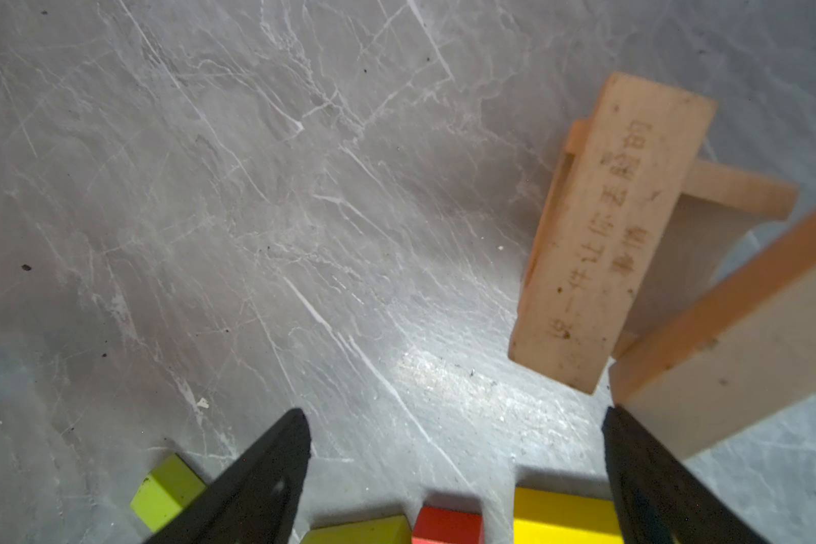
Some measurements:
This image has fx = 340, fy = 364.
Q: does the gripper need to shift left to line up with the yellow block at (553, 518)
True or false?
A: false
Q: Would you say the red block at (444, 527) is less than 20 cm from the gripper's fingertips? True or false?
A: true
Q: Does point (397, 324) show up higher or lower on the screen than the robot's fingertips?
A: higher
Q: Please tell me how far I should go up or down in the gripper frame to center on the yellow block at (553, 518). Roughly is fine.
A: down by 7 cm
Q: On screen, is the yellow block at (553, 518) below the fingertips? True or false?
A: true
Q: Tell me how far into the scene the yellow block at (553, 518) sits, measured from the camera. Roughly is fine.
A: roughly 14 cm
